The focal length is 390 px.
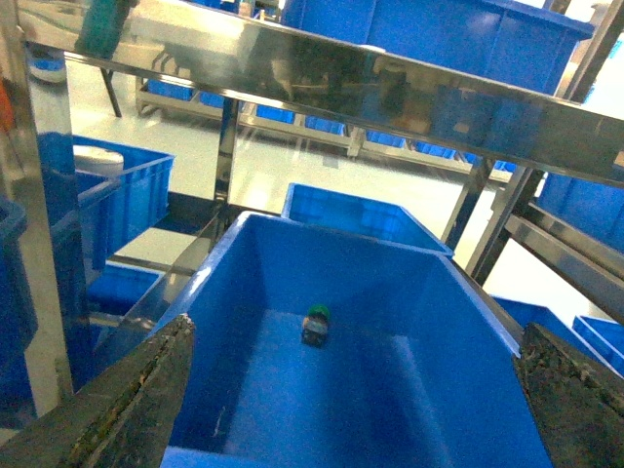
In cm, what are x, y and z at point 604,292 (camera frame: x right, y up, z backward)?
(51.5, -9.0, -70.1)

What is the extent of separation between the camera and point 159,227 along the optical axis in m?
1.083

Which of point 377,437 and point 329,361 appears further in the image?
point 329,361

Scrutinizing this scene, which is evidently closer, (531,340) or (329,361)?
(531,340)

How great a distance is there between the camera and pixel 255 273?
677mm

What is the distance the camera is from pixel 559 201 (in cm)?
103.4

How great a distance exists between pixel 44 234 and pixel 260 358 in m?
0.362

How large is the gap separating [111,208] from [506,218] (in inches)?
36.15

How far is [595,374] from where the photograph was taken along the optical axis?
0.078m

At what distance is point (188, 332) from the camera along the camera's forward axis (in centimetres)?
9.5

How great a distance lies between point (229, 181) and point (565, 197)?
34.71 inches

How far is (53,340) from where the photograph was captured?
337mm

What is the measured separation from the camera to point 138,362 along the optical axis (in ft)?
0.259

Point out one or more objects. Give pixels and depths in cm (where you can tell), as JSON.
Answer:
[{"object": "green button", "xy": [316, 324], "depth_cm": 65.3}, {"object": "blue bin", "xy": [409, 292]}]

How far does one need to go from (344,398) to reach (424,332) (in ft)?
0.598

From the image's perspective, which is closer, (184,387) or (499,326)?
(184,387)

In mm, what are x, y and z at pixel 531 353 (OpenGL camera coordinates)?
(51, -27, -93)

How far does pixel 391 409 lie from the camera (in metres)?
0.541
